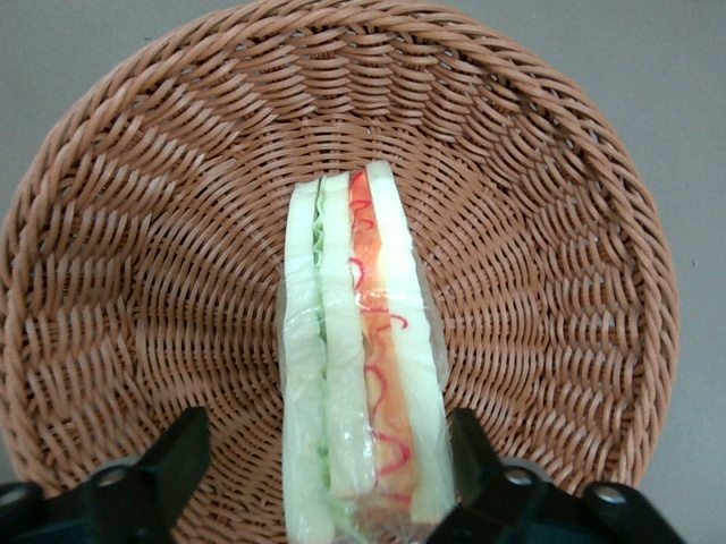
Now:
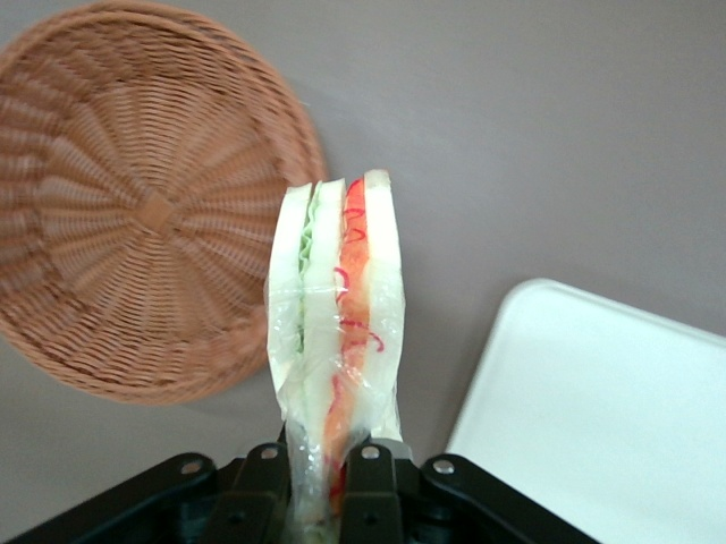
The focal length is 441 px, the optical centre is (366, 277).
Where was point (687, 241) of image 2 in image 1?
out of view
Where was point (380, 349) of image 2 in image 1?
moved
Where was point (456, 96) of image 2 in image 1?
out of view
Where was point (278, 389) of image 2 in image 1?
moved
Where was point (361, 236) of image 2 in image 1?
moved
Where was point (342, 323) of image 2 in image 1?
moved
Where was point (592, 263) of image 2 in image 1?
out of view
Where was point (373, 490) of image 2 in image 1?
on the gripper
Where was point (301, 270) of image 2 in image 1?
moved
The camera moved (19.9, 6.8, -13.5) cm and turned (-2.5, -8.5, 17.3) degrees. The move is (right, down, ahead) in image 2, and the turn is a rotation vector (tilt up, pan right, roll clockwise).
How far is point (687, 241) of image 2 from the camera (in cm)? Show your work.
Match in image 1: out of view, so can't triangulate
Depth by eye: about 35.7 cm
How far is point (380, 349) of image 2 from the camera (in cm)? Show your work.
Match in image 1: it moved, so can't triangulate
Depth by eye: about 13.8 cm
